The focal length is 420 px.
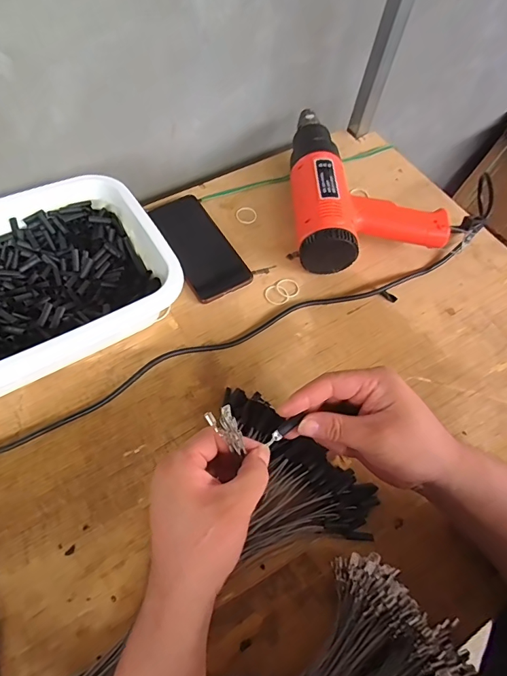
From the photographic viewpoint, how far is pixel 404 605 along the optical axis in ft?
1.10

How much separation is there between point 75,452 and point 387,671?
336mm

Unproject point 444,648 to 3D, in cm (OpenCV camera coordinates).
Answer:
(15.5, 25.3, 34.1)

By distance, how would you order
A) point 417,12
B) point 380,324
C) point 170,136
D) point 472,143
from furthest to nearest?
point 472,143 → point 417,12 → point 170,136 → point 380,324

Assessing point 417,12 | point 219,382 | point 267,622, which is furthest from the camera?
point 417,12

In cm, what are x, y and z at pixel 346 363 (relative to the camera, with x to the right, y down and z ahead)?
(10.9, 3.1, 49.3)

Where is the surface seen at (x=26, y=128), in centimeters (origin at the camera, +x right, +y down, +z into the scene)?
(-26.9, -24.8, 49.0)

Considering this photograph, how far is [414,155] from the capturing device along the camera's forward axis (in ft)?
3.42

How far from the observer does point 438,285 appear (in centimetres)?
56.0

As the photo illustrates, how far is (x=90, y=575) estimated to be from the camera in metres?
0.36

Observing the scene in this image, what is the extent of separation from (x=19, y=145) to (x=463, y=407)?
0.60m

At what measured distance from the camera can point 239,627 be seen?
1.167 ft

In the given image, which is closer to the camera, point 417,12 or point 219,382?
point 219,382

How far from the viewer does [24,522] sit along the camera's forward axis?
1.239 ft

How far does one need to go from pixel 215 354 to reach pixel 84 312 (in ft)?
0.49

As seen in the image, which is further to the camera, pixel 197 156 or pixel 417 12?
pixel 417 12

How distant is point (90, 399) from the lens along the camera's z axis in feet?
1.45

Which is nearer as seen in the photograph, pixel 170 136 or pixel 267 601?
pixel 267 601

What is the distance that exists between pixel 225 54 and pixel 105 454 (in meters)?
0.53

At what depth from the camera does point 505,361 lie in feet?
1.67

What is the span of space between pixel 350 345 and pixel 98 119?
42.7cm

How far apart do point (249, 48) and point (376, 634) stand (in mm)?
687

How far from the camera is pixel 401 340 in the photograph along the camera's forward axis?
50.9cm
